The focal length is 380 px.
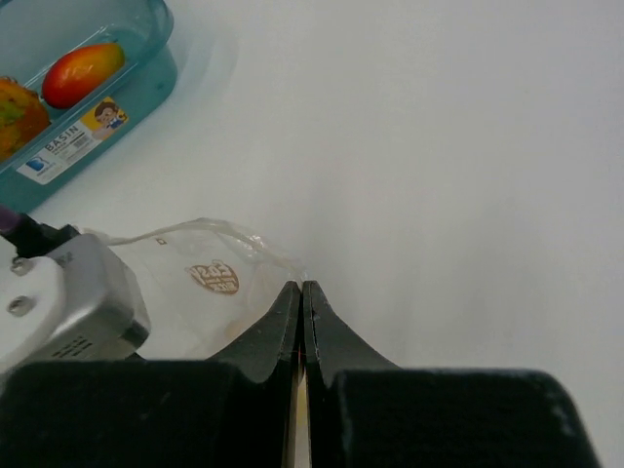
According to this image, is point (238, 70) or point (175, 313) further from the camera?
point (238, 70)

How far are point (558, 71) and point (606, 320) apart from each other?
0.255m

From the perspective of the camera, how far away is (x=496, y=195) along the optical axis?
35.7 cm

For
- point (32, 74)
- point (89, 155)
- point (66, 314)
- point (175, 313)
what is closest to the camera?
point (66, 314)

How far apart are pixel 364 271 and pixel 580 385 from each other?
0.624 feet

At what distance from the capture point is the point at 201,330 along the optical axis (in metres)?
0.360

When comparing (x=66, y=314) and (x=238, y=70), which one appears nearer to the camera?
(x=66, y=314)

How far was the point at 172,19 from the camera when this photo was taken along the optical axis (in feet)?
1.397

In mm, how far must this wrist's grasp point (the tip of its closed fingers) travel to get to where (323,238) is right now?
228

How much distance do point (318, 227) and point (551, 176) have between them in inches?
8.82

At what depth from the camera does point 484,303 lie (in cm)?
32.5

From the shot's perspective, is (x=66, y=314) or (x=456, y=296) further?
(x=456, y=296)

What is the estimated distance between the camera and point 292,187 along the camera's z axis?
40.2 centimetres

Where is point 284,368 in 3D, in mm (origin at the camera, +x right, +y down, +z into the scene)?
(-5, 25, 72)

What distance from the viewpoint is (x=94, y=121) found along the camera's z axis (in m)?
0.420

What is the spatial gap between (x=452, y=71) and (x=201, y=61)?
0.314m

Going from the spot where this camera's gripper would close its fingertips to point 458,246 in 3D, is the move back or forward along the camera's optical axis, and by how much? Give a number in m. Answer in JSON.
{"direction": "forward", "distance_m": 0.198}

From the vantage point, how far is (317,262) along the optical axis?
0.368 metres

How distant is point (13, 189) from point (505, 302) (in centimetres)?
50.9

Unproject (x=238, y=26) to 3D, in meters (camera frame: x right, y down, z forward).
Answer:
(-0.099, -0.282, 0.508)

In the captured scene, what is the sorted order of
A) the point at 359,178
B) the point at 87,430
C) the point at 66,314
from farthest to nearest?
the point at 359,178, the point at 66,314, the point at 87,430

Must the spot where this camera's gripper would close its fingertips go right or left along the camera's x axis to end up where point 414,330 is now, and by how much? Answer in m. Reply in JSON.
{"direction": "right", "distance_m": 0.092}

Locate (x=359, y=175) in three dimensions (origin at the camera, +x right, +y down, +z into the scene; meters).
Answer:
(0.048, -0.063, 0.392)

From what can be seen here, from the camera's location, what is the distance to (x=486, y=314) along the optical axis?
1.057 feet

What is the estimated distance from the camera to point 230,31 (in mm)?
508

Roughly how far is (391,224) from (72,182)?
385 mm

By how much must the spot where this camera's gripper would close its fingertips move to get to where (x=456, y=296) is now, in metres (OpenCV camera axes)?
(0.130, 0.032, 0.182)
